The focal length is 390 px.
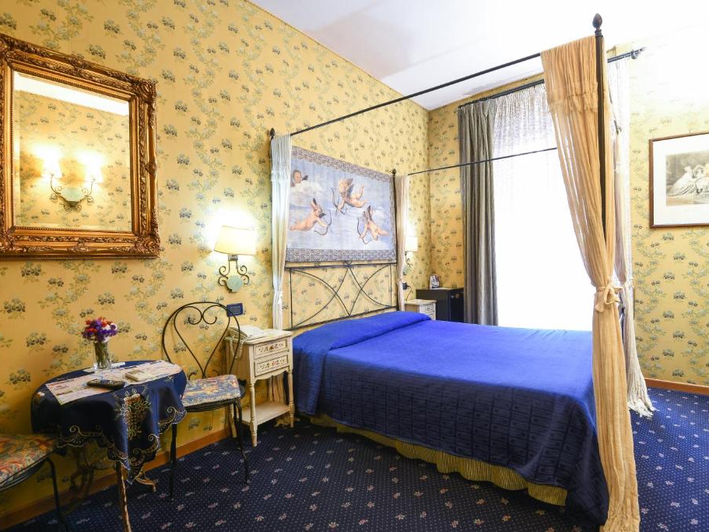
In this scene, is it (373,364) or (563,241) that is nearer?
(373,364)

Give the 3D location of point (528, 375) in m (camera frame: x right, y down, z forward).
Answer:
(1.06, 0.66, 2.39)

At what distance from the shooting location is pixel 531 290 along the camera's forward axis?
4.92 meters

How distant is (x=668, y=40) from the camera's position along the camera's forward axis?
401 centimetres

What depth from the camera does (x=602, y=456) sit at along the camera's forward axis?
1.91m

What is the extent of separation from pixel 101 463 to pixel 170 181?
185 centimetres

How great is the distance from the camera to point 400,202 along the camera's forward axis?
4.82m

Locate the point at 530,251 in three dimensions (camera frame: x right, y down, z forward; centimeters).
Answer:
(220, -18, 491)

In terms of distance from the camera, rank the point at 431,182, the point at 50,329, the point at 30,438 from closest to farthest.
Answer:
the point at 30,438, the point at 50,329, the point at 431,182

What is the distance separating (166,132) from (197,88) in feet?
1.51

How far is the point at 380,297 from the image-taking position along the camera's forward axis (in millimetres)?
4799

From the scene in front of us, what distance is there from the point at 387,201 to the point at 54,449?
155 inches

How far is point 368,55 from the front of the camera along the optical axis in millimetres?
4314

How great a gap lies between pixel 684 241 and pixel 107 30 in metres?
5.22

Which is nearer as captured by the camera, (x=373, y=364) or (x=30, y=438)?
(x=30, y=438)

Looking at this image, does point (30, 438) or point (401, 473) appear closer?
point (30, 438)

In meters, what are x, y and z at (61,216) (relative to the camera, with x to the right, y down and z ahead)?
(-1.70, -0.29, 2.26)

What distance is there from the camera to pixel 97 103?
243cm

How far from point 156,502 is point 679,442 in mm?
3524

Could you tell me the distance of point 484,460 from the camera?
2.26 m

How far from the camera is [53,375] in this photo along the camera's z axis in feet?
7.32

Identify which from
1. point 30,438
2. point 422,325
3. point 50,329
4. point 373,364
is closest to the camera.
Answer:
point 30,438

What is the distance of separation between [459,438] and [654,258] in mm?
3220
